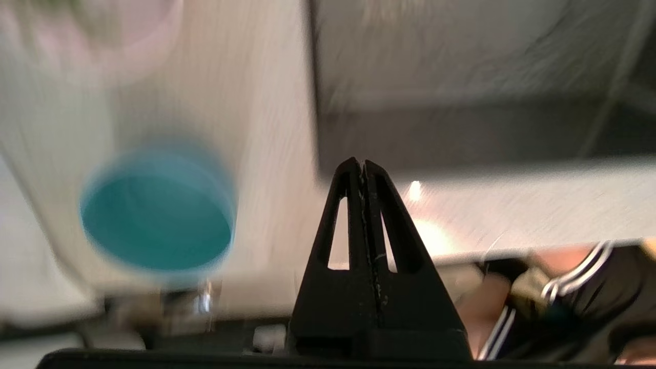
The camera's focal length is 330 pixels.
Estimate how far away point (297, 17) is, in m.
0.256
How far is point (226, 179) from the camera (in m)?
0.298
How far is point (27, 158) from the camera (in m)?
0.272
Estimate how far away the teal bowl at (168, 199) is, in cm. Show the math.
Real span ≈ 11.6 cm
Edges: (131, 267), (197, 147)
Apparent span = √((197 - 131)² + (267 - 147)²) = 137 px
Depth = focal length × real span / apparent span = 330 × 11.6 / 137 = 27.9 cm
